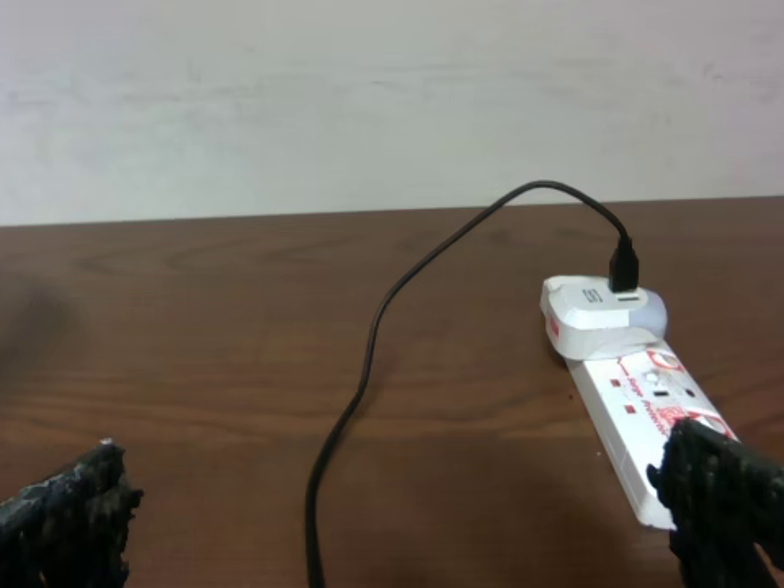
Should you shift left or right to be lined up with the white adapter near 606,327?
right
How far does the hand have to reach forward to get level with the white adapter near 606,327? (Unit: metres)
about 0.214 metres
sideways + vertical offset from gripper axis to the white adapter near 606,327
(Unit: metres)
0.138 metres right, 0.083 metres down
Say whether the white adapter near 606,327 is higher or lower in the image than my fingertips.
higher
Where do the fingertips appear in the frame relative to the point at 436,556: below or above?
above
